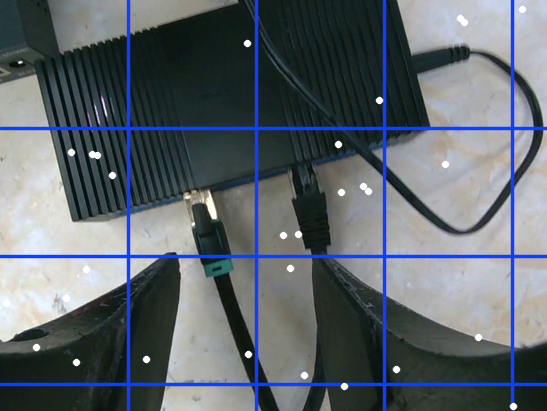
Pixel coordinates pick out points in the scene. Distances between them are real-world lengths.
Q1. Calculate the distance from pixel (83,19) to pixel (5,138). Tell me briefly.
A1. approx 2.6 inches

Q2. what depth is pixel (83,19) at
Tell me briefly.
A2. Roughly 6.7 inches.

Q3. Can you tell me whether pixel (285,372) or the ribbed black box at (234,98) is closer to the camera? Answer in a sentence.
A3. The ribbed black box at (234,98) is in front.

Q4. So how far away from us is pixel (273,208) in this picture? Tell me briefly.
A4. 6.7 inches from the camera.

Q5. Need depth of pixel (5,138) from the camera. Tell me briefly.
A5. Looks like 6.8 inches.

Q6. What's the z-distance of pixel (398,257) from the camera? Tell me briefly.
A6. Looks like 6.6 inches.

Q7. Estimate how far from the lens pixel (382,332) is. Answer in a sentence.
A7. I'd estimate 3.1 inches.

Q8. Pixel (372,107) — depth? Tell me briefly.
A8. Approximately 5.6 inches.

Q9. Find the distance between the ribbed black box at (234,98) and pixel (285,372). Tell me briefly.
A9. Approximately 4.6 inches.

